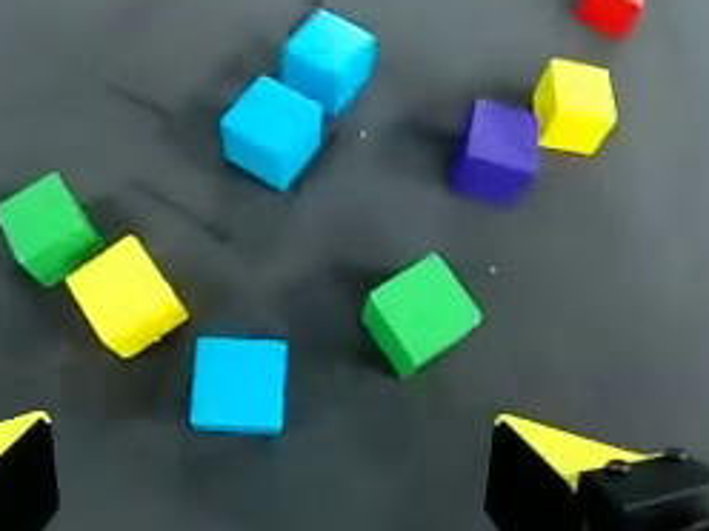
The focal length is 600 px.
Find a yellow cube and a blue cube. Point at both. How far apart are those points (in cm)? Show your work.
Yellow cube: pixel (118, 289), depth ≈ 20.8 cm
Blue cube: pixel (238, 375), depth ≈ 19.3 cm
Difference across the image ≈ 5.1 cm
Depth difference = 20.8 − 19.3 = 1.5 cm
Distance = √(difference across the image² + depth difference²) = √(5.1² + 1.5²) = 5.3 cm
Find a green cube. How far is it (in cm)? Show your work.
Location: (418, 312)
Edges: (394, 276), (443, 350)
Size in the image = √((443 − 394)² + (350 − 276)²) = 89 px
Actual size ≈ 3.1 cm
Distance = focal length × actual size ÷ size in the image = 600 × 3.1 ÷ 89 = 20.9 cm
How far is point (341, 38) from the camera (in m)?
0.255
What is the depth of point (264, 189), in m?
0.257
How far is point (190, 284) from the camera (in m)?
0.239
